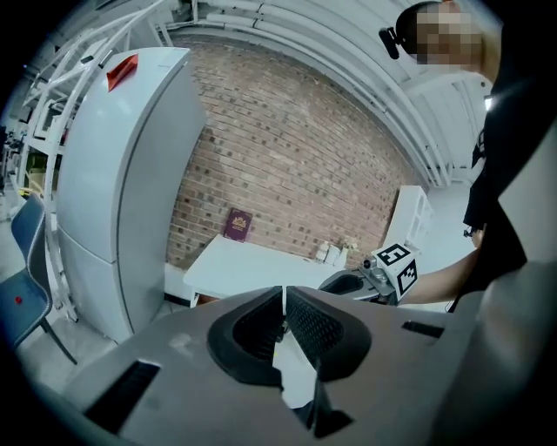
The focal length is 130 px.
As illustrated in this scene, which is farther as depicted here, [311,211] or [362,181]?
[362,181]

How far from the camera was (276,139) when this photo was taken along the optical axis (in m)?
0.896

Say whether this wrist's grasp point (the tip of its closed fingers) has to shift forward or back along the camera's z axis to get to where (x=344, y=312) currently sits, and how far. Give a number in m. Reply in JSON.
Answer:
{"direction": "back", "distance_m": 0.054}

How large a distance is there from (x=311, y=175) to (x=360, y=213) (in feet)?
2.250

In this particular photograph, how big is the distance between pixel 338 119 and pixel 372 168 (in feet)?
2.016

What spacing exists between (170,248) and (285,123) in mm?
1327

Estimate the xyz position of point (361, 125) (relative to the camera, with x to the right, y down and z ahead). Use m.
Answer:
(0.844, -1.010, 1.065)

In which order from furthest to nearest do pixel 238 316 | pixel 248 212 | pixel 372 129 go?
pixel 372 129 > pixel 248 212 > pixel 238 316

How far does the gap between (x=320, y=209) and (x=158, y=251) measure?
125.3 centimetres

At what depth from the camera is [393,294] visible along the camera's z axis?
0.170 meters

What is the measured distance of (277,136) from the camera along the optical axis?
2.927 feet

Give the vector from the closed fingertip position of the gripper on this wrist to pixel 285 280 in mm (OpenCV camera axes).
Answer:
(18, 249, 536)

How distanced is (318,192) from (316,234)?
1.194ft

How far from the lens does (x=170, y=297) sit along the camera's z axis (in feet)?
2.711

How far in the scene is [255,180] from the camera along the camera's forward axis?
3.014ft

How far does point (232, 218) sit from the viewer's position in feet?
2.896

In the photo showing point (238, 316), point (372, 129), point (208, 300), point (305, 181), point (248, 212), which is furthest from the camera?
point (372, 129)

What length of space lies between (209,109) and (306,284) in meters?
1.350

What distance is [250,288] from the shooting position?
0.484 meters

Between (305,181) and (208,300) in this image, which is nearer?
(208,300)

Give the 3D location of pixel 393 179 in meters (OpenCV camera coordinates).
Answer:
(1.420, -0.535, 1.315)

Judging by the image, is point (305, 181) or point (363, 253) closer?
point (305, 181)

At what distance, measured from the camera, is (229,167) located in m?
0.853

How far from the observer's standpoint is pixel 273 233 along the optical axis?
1.032m

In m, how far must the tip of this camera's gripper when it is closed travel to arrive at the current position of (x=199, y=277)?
0.453

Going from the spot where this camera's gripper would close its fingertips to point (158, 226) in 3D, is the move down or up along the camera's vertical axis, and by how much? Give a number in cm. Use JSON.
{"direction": "up", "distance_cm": 3.2}

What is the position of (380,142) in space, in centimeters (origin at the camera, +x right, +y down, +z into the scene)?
(115.6, -92.6, 116.7)
